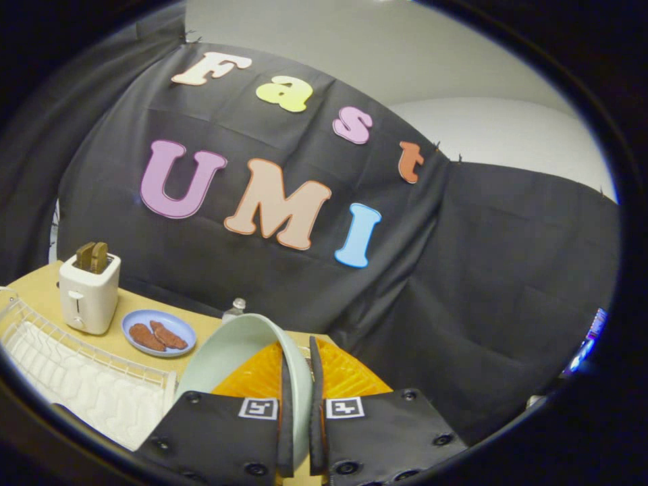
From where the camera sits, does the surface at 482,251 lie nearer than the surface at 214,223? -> Nope
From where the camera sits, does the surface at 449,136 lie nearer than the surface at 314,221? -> Nope
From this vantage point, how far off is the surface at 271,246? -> 842 mm
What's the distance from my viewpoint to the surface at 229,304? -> 789 mm
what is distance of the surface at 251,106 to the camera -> 735 mm
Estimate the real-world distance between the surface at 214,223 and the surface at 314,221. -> 398 mm
